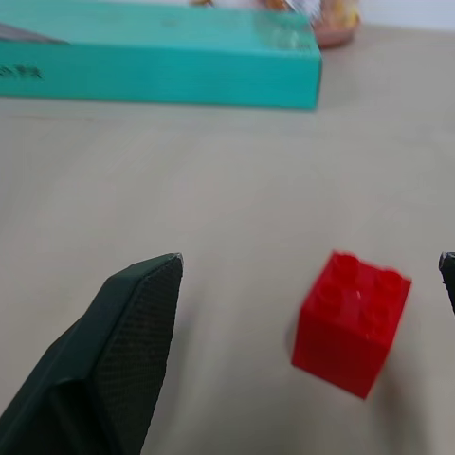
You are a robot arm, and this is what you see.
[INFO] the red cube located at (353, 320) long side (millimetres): 45
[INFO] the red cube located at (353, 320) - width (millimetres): 30
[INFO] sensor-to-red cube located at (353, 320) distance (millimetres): 119
